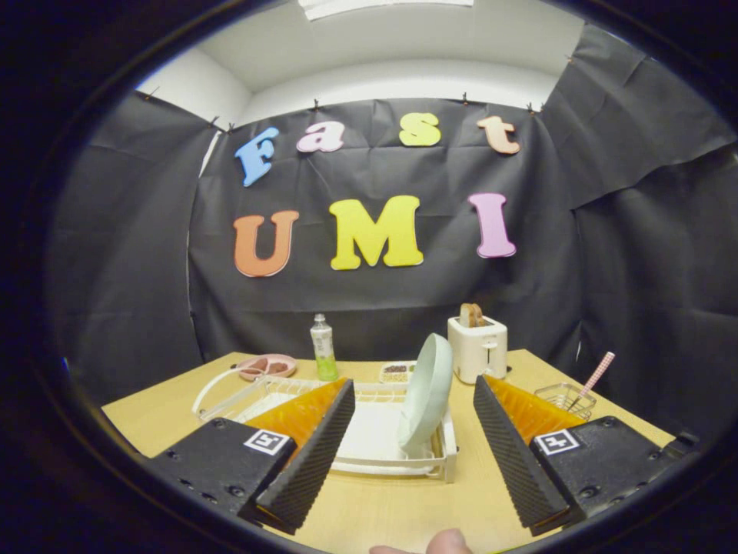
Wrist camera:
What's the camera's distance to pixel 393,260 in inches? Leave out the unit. 36.6
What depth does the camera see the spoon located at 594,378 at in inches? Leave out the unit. 8.5
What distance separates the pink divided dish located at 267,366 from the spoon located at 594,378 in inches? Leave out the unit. 33.9
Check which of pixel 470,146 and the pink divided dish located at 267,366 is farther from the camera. pixel 470,146
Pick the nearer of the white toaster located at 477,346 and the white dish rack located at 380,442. white dish rack
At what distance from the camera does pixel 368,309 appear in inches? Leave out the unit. 36.3
